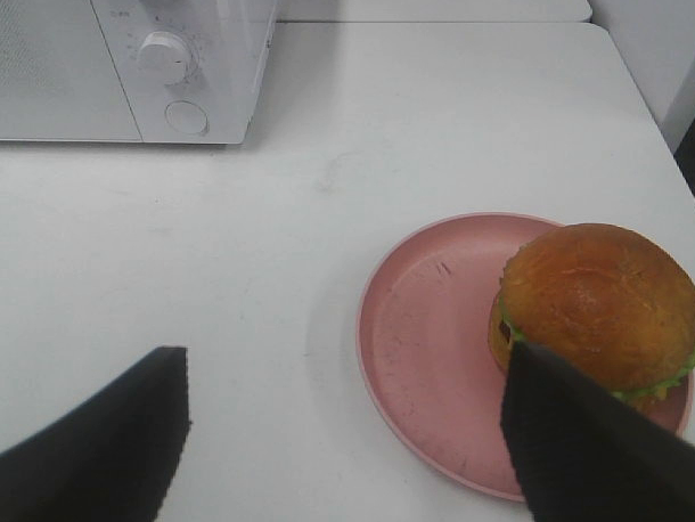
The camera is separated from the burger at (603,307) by 286 millimeters.
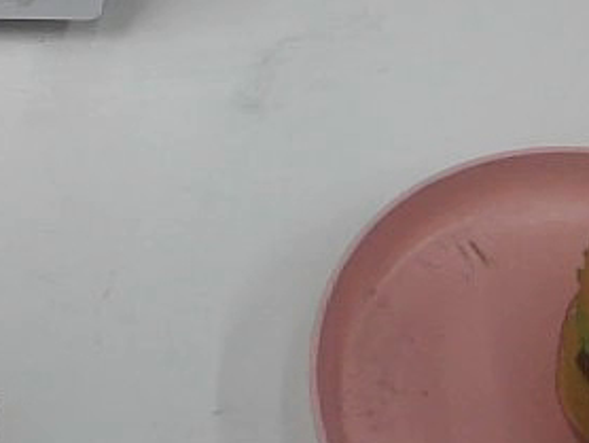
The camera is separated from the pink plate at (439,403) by 393 millimeters.
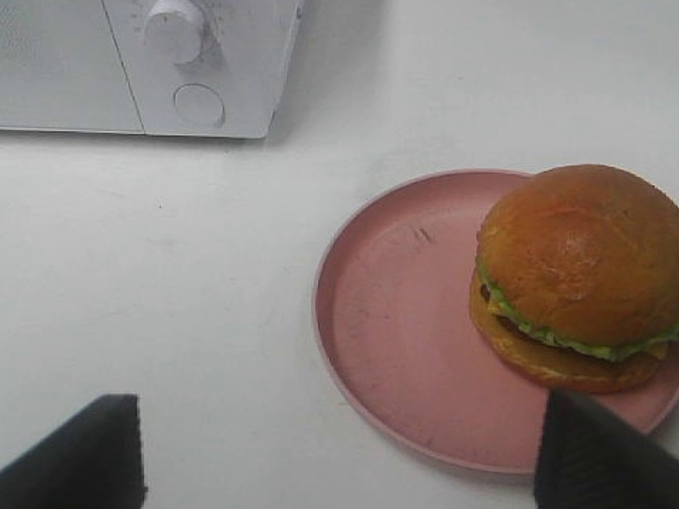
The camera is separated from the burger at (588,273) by 331 millimeters.
